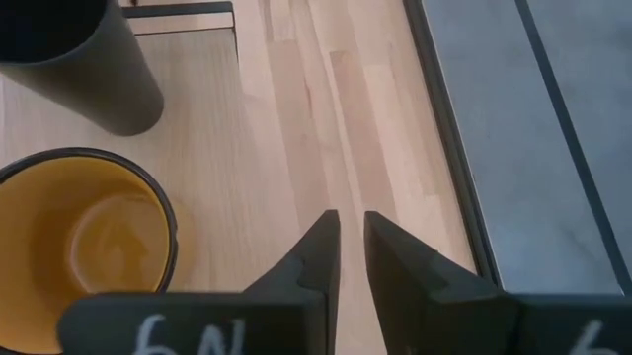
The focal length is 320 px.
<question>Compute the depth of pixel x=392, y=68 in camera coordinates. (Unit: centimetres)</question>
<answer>50.5</answer>
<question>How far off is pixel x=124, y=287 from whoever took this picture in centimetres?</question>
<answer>24.3</answer>
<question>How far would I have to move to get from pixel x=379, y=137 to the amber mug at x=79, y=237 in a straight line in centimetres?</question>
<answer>37.8</answer>
